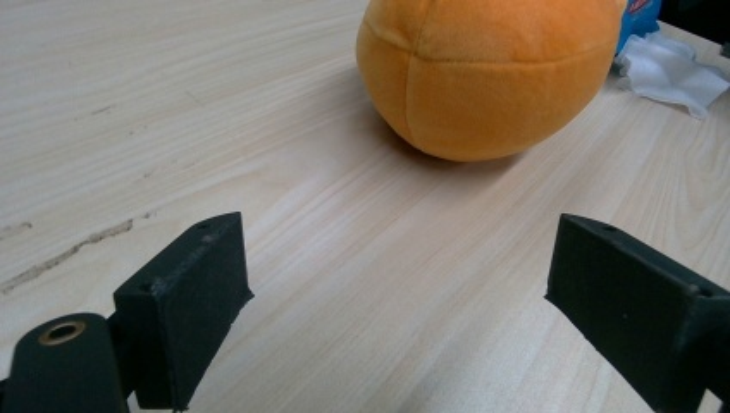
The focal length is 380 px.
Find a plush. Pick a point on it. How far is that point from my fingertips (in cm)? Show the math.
Where the fingertips would meet: pixel (396, 231), depth ≈ 11.4 cm
Plush: pixel (482, 67), depth ≈ 14.7 cm
Ahead = object depth − fingertip depth = 14.7 − 11.4 = 3.3 cm
Right of the fingertips ≈ 3.7 cm
Down from the fingertips ≈ -6.2 cm
Distance = √(ahead² + right² + down²) = √(3.3² + 3.7² + (-6.2)²) = 7.9 cm
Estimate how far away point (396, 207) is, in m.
0.190
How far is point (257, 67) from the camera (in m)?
0.253
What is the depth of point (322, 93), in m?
0.245
